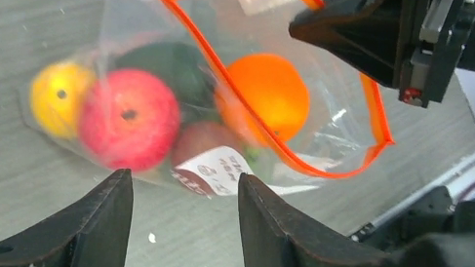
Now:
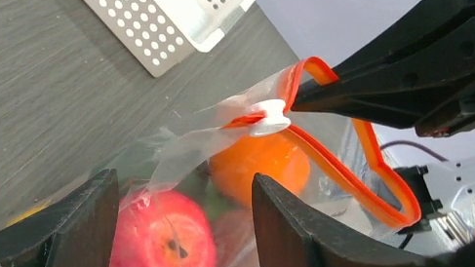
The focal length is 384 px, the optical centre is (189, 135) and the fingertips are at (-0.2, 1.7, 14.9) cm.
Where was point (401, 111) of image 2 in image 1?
[377, 58]
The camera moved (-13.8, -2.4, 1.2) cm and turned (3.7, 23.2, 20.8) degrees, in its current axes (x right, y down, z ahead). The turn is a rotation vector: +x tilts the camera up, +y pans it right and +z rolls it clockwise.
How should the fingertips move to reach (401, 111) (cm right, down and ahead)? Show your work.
In image 1: (377, 58)
Lens distortion: small
Without the rotation = (377, 58) rotated by (-3.7, -23.2, -20.8) degrees = (180, 60)
Parallax in x = 180 - 401 = -221 px
Pixels from centre = 180 - 189 = -9 px
Depth = (focal length * move right - pixels from centre * move ahead) / parallax = (384 * (-13.8) - (-9) * 1.2) / (-221) = (-5299.2 - (-10.8)) / (-221) = -5288.4 / (-221) = 23.9 cm
Right of the camera = (x - centre x) * depth / focal length = (401 - 189) * 23.9 / 384 = 13.2 cm
Down from the camera = (y - centre y) * depth / focal length = (111 - 135) * 23.9 / 384 = -1.5 cm
Offset = (right, down, depth) - fingertips = (13.2, -1.5, 23.9) - (-0.2, 1.7, 14.9) = (13.4, -3.2, 9.0) cm
Is that point where the fingertips would close? no
